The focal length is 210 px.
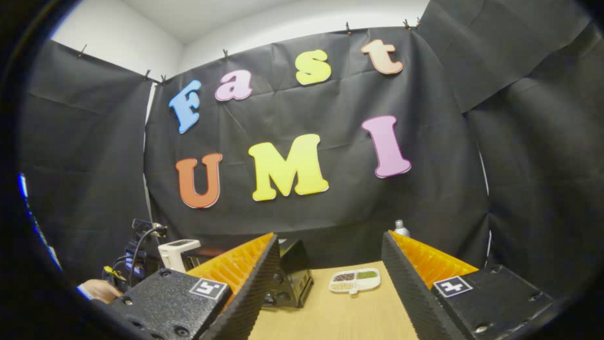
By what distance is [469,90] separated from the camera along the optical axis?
25.27 inches

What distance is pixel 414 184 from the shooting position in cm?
79.8

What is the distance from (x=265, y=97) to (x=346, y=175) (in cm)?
62.2

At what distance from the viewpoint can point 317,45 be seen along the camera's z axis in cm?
101.5

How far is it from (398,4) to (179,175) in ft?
7.92

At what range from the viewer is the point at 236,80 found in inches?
42.91

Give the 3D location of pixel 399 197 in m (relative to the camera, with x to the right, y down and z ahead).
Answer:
(0.404, 0.137, 0.807)

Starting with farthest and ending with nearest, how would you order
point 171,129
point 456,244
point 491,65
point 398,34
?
point 171,129 > point 398,34 > point 456,244 > point 491,65

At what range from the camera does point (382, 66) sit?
2.947ft

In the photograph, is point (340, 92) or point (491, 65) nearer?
point (491, 65)

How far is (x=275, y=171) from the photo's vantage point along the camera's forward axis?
0.97 meters

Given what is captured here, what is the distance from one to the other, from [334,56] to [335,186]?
78.9cm

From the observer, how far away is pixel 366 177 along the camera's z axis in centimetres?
84.9

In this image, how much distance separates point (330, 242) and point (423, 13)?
1506mm

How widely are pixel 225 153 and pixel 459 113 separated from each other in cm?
120.5

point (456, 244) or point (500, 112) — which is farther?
point (456, 244)

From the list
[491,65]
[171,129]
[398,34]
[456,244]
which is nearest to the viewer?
[491,65]

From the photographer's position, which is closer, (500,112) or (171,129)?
(500,112)

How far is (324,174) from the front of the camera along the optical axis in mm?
910

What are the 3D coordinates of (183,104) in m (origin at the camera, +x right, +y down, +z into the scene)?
(-0.802, -0.462, 1.161)

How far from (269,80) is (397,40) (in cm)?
79.9

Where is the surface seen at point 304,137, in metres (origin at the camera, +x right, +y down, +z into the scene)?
(0.011, -0.170, 0.961)

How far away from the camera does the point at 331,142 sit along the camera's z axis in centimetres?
92.5
